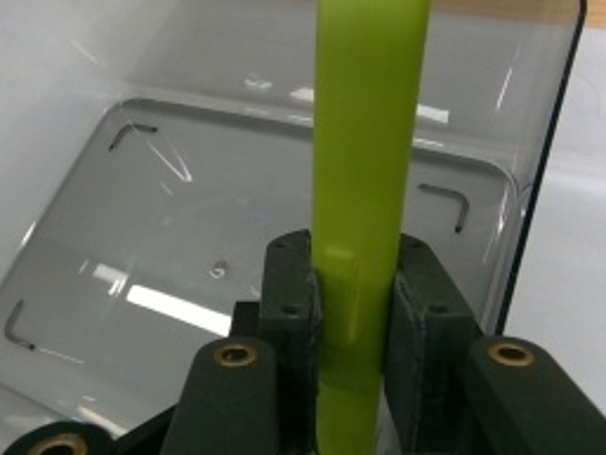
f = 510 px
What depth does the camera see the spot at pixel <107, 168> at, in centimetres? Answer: Around 27.4 cm.
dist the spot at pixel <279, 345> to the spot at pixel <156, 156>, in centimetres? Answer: Around 21.6 cm.
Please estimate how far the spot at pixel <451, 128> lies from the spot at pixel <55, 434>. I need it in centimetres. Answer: Around 21.4 cm.
